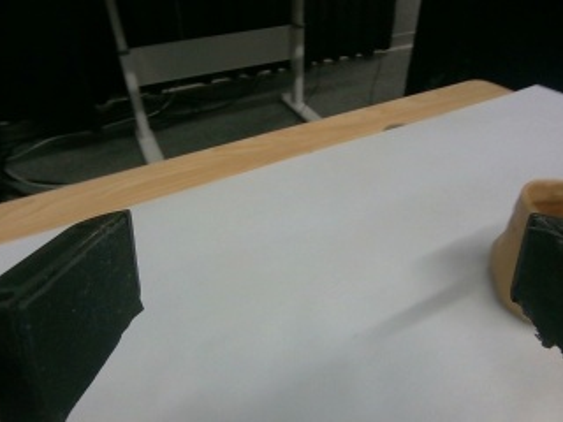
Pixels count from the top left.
### What's the camera's distance to pixel (447, 72)?
A) 193.8 cm B) 132.6 cm
B

### What's the camera depth reading for pixel (463, 396)?
A) 34.1 cm B) 53.7 cm C) 21.6 cm
C

### Tell me the distance from the viewpoint to pixel (32, 44).
A) 69.0 cm B) 34.2 cm C) 16.9 cm D) 139.4 cm
D

### Guess how far pixel (173, 225) is from the lens.
A) 56.0 cm B) 33.6 cm
B

